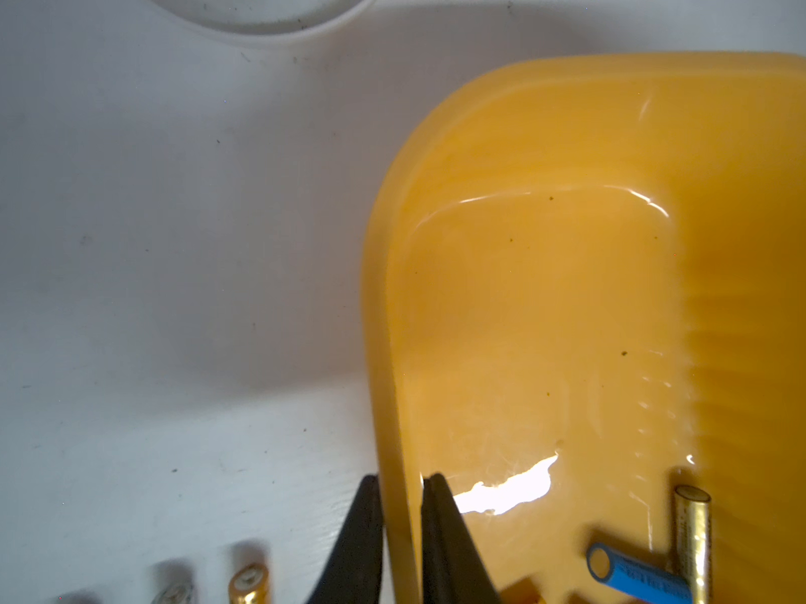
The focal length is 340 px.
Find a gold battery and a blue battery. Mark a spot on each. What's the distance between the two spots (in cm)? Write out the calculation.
Gold battery: at (250, 582), depth ≈ 12.5 cm
Blue battery: at (643, 582), depth ≈ 14.5 cm
Difference across the image ≈ 16.0 cm
Depth difference = 14.5 − 12.5 = 2.0 cm
Straight-line distance = √(difference across the image² + depth difference²) = √(16.0² + 2.0²) = 16.1 cm
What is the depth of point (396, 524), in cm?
7.5
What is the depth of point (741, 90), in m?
0.087
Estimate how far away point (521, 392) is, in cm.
14.0
